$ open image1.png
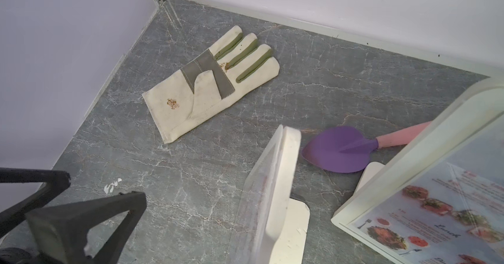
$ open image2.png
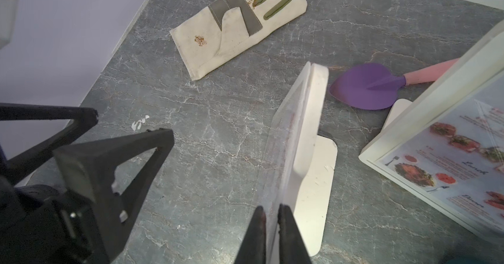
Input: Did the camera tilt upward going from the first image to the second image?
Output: No
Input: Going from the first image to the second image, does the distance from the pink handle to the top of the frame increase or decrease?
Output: Decrease
